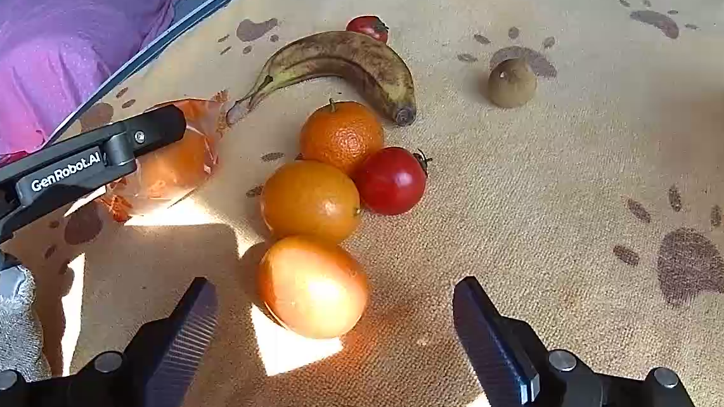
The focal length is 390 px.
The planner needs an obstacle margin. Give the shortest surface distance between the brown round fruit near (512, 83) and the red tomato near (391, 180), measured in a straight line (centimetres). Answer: roughly 6.4 cm
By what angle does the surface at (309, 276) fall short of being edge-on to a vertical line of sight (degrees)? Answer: roughly 69°
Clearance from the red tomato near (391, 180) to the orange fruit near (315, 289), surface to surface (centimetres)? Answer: roughly 3.4 cm
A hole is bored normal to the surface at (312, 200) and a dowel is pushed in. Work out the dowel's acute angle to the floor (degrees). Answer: roughly 62°
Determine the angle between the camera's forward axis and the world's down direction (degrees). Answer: roughly 39°
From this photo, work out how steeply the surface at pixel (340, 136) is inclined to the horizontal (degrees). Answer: roughly 30°
